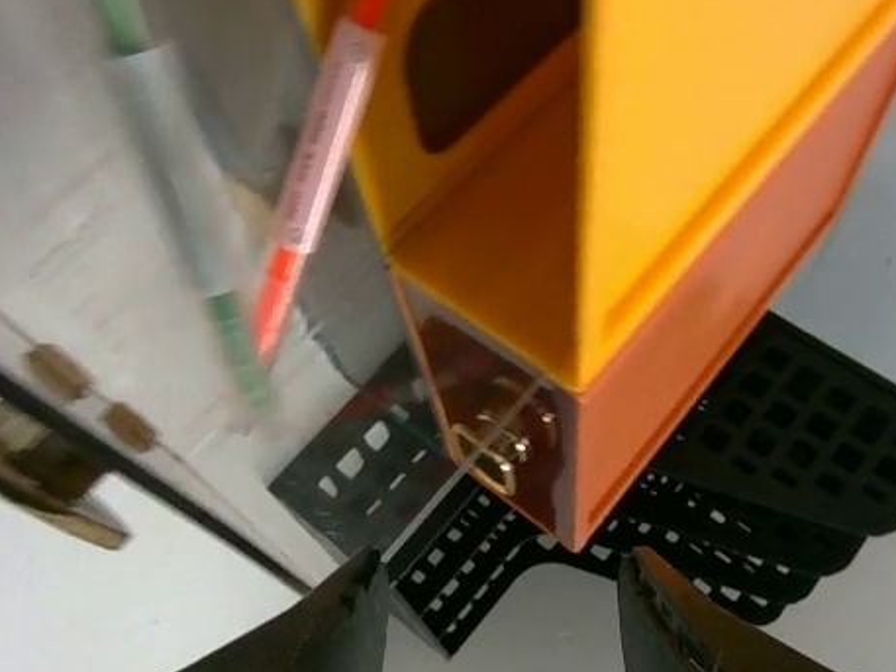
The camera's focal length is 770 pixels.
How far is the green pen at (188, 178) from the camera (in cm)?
25.7
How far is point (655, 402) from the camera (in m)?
0.309
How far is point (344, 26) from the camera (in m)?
0.151
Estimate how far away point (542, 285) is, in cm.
20.9
